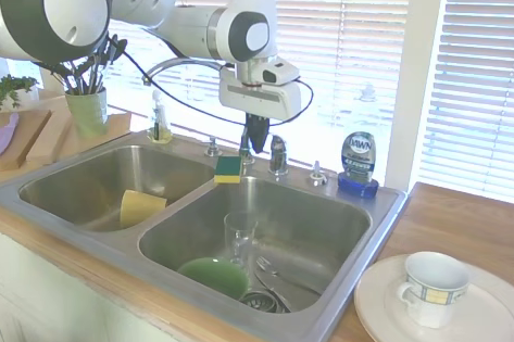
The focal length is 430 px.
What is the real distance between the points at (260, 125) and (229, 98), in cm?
9.2
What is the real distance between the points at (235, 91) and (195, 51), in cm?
16.5
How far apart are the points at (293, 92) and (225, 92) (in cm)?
17.3
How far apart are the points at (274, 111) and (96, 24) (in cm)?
49.2
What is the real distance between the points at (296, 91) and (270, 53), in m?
0.088
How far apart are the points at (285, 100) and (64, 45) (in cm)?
49.2
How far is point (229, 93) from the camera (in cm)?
91.9
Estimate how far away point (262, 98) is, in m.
0.858
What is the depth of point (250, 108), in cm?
89.1
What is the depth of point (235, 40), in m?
0.711
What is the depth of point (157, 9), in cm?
54.6
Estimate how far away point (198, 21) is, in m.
0.742
